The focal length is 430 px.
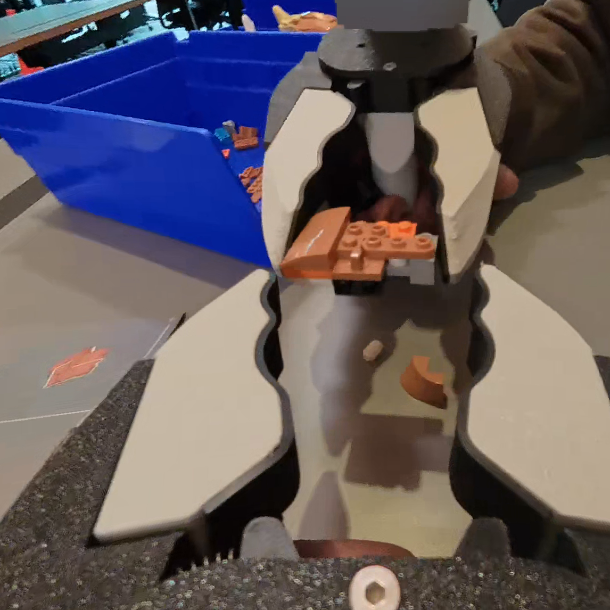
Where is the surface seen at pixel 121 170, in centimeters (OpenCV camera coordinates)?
(-12.6, -9.6, 33.3)

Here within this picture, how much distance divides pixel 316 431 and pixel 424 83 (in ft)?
0.543

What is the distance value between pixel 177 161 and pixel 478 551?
0.887 feet

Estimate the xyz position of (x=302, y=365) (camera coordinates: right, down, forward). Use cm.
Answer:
(0.1, 3.3, 24.0)

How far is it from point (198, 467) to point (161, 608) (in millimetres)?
22

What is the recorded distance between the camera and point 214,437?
77mm

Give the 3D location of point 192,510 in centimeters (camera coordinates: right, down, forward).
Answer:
(-1.5, 3.0, 6.7)

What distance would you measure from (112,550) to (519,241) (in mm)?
286

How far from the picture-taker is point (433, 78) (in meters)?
0.180

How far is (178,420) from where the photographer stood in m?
0.082

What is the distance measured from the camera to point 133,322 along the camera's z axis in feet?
0.968

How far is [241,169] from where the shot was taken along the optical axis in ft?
1.454

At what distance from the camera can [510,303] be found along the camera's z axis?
0.325 ft

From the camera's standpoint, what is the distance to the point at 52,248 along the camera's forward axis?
0.396 metres

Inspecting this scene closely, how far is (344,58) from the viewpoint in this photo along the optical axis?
19.4cm

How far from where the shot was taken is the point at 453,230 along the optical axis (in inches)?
5.38
